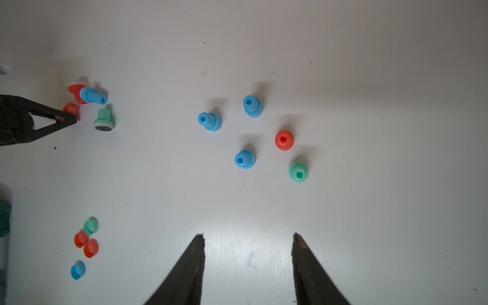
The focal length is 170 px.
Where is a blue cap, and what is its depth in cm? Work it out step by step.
Pixel: (253, 106)
Endpoints: (250, 95), (255, 117)
Size in pixels = √((255 − 250)² + (117 − 95)²) = 23 px
Physical size ≈ 3.3 cm
Distance from the camera = focal length × physical size ÷ size in pixels = 170 × 3.3 ÷ 23 = 24.4 cm
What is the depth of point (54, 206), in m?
0.344
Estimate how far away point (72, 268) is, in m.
0.327
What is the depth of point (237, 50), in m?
0.268
